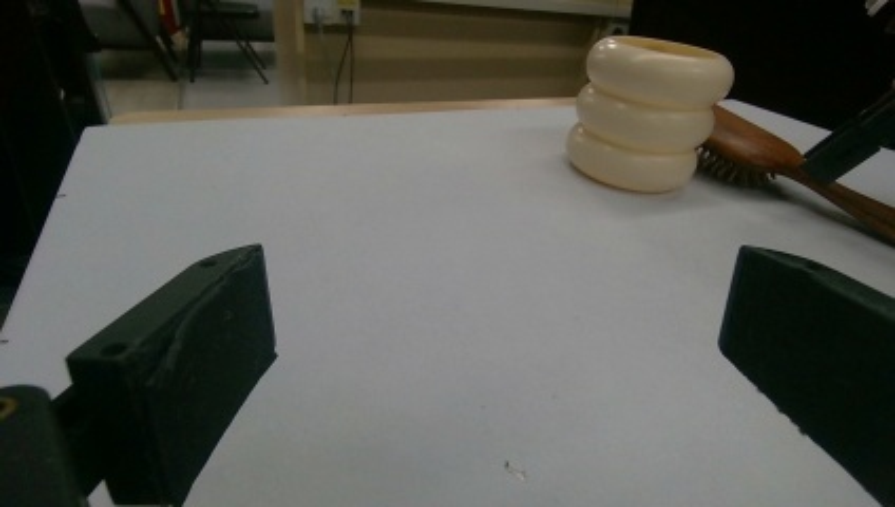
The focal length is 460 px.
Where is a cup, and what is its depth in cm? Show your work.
Pixel: (649, 113)
Edge pixels: (577, 97), (710, 131)
Apparent size = √((710 − 577)² + (131 − 97)²) = 137 px
True size ≈ 10.0 cm
Depth = focal length × true size ÷ apparent size = 460 × 10.0 ÷ 137 = 33.6 cm
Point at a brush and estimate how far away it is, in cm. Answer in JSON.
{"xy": [756, 153], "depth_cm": 36.5}
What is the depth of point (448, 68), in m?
1.68
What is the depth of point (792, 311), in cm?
8.0
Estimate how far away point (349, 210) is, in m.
0.29
